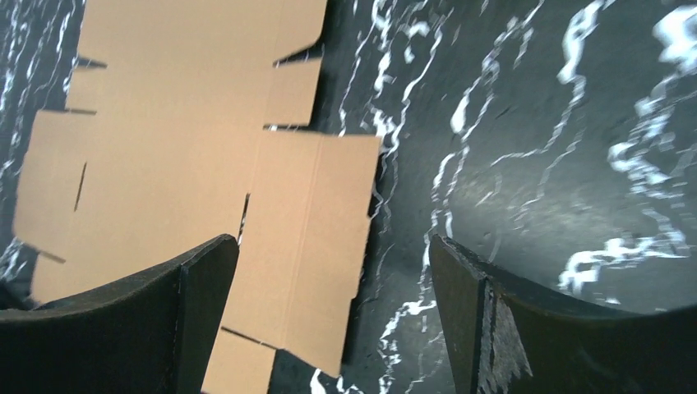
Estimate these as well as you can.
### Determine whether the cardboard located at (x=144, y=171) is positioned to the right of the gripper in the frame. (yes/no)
No.

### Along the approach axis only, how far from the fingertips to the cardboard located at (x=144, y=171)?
Roughly 18.9 cm.

